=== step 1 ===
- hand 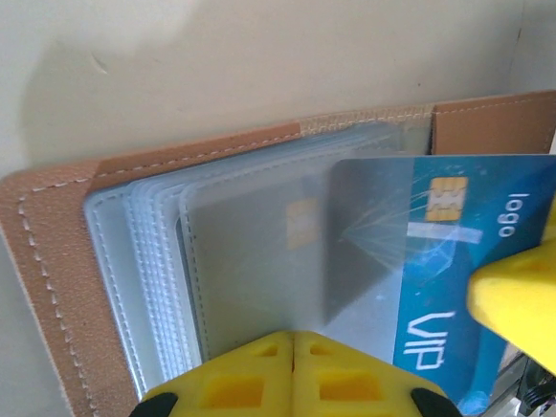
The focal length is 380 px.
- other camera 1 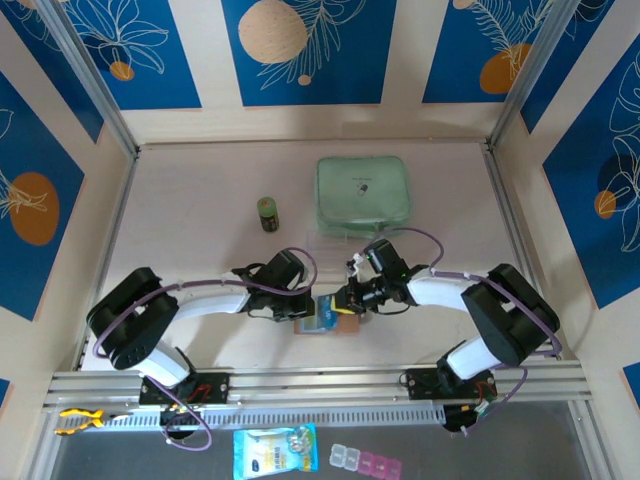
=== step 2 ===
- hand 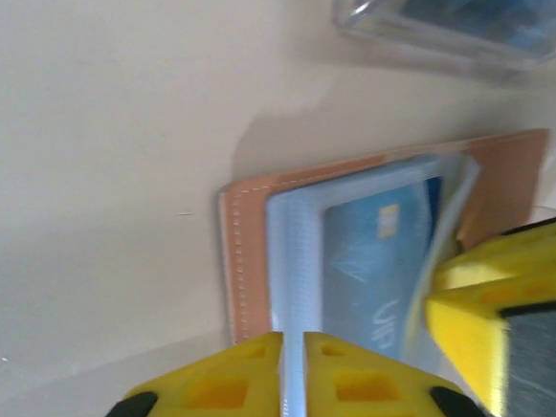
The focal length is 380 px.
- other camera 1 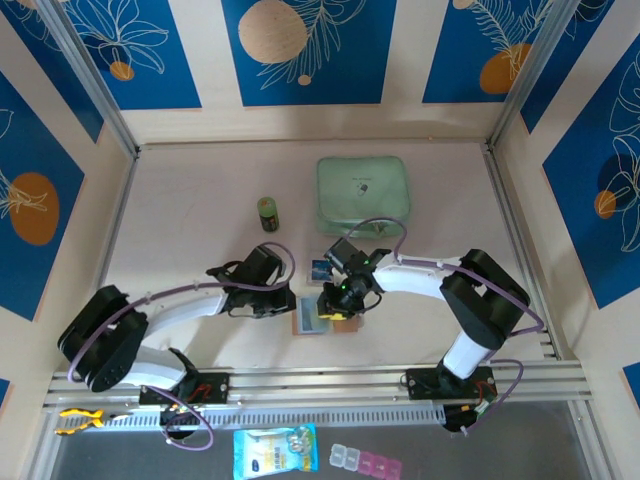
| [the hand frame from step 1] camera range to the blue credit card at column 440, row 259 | 3.7 inches |
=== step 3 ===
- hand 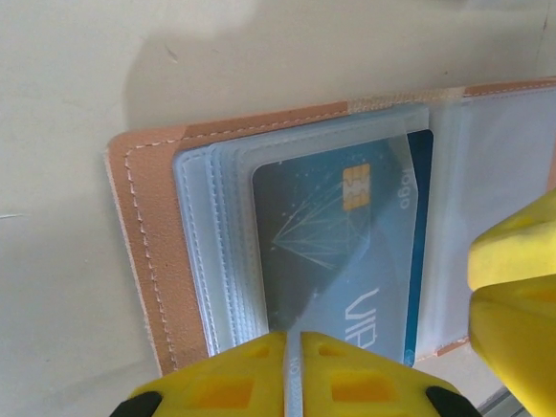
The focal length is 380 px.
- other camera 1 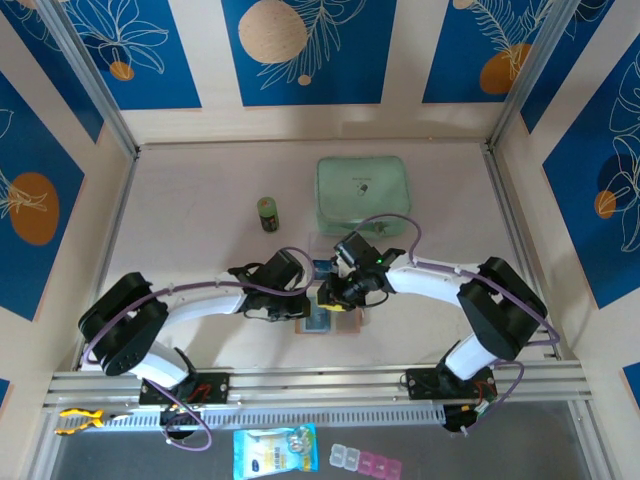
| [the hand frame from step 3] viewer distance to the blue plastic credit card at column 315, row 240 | 3.9 inches |
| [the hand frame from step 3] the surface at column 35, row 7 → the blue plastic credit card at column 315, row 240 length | 2.9 inches |
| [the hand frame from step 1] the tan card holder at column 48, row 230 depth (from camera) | 2.5 inches |
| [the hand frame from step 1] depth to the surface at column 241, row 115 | 3.1 inches |
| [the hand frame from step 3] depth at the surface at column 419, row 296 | 5.1 inches |
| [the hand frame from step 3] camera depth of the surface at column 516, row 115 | 5.2 inches |
